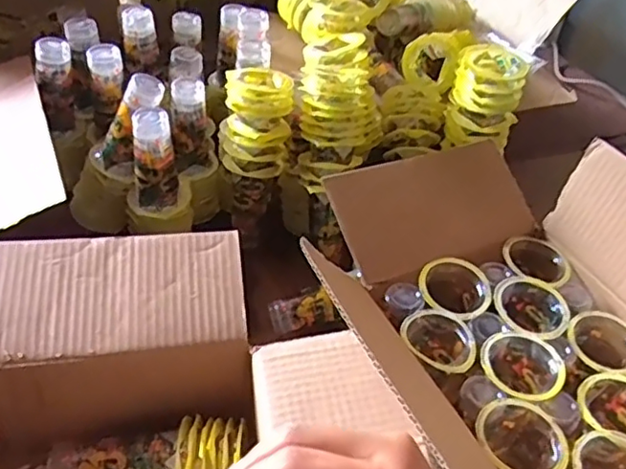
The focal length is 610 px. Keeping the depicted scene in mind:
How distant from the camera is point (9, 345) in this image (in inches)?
20.20

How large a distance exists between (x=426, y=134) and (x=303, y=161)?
0.17m

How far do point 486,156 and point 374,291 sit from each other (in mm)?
211

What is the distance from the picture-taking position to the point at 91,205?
2.537 feet

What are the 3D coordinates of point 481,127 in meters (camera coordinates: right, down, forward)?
(0.201, -0.127, 0.727)

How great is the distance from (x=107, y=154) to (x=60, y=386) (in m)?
0.32

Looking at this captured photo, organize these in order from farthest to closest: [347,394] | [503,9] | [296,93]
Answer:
[503,9]
[296,93]
[347,394]

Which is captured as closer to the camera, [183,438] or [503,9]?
[183,438]

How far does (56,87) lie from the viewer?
2.551 ft

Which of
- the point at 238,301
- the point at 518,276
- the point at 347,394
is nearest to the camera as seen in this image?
the point at 347,394

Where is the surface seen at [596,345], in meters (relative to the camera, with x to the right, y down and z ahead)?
(0.293, 0.114, 0.630)

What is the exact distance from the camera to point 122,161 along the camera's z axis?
74.5 cm

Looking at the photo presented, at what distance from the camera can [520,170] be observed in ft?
3.52

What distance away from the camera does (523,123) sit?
1202mm

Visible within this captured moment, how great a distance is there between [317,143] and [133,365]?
0.32 metres

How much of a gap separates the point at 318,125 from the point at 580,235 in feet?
1.00

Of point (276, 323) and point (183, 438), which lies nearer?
point (183, 438)

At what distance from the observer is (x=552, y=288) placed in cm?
62.4

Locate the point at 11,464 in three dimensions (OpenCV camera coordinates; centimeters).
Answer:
(-28.1, 21.5, 57.1)

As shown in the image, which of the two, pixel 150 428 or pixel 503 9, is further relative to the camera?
pixel 503 9

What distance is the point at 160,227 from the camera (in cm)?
74.0

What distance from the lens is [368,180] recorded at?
2.090 ft

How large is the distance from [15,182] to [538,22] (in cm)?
81.7
